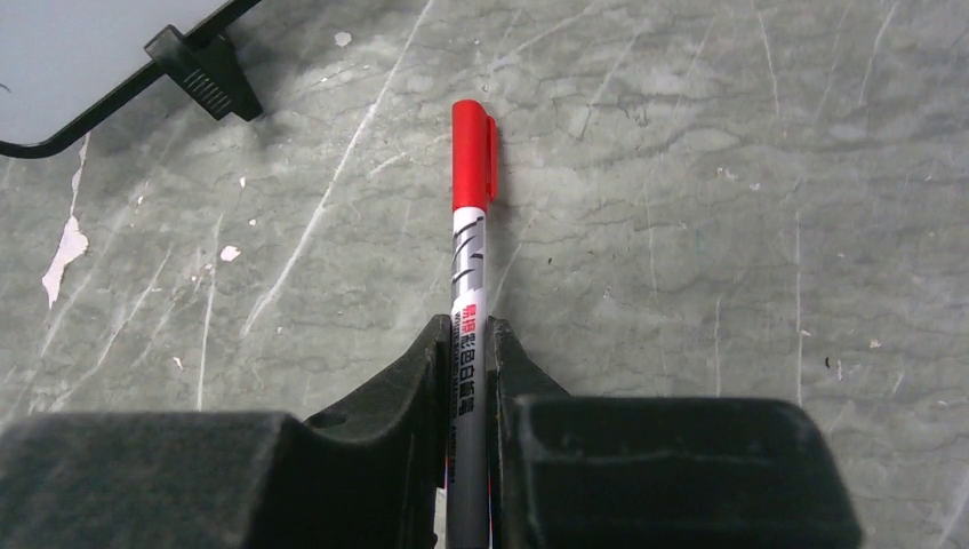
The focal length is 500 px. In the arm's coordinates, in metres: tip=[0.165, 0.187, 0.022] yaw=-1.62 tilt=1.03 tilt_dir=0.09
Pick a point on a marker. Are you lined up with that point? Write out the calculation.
Marker: pixel (475, 130)
Where the gripper would land if lowered vertically: (474, 334)
Error right in the image ~ -0.001 m
Error up in the image ~ 0.067 m
Image right, in the arm's axes = (cos(yaw), sin(yaw)) = (cos(-1.62), sin(-1.62)) = (-0.049, -0.999)
Image up, in the arm's axes = (-sin(yaw), cos(yaw)) = (0.999, -0.049)
Move = error right * image right + error up * image up = -0.001 * (-0.049, -0.999) + 0.067 * (0.999, -0.049) = (0.067, -0.002) m
Target = tip + move = (0.165, 0.187) + (0.067, -0.002) = (0.232, 0.185) m
Distance to move = sqrt(0.067**2 + (-0.002)**2) = 0.067 m
Lined up (within 0.02 m)? 0.067 >= 0.02, so no
